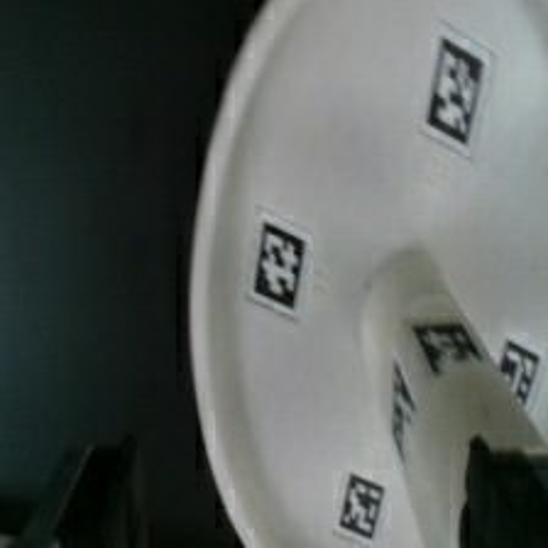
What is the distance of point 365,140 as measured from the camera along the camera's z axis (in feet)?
0.554

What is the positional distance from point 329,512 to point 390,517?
34mm

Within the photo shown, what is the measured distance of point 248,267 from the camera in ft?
0.585

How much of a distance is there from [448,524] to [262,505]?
10.9 centimetres

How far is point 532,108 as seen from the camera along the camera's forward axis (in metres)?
0.170

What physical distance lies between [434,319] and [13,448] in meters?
0.204

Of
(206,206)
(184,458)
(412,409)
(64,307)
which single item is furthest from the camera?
(184,458)

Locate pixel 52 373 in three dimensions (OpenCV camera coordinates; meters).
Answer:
(-0.109, 0.028, 0.188)

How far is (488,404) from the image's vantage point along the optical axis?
0.120 metres

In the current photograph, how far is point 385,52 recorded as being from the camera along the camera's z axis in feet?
0.529

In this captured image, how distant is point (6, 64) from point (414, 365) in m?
0.175

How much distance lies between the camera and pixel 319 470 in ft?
0.671

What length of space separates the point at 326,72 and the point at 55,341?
14.4 cm

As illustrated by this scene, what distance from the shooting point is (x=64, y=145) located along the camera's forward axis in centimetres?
16.6

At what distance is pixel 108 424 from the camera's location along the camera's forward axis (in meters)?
0.195

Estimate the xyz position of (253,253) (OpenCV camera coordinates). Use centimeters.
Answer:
(-1.1, -0.4, 17.7)

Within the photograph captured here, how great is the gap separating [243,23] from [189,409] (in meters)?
0.109

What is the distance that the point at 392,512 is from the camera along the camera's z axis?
213 millimetres

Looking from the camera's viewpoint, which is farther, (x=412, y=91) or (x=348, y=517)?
(x=348, y=517)

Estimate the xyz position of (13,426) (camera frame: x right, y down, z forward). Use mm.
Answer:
(-132, 44, 192)

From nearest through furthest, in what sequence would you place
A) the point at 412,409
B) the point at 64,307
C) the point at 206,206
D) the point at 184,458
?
1. the point at 412,409
2. the point at 206,206
3. the point at 64,307
4. the point at 184,458

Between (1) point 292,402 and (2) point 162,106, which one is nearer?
(2) point 162,106

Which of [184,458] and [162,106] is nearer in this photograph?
[162,106]
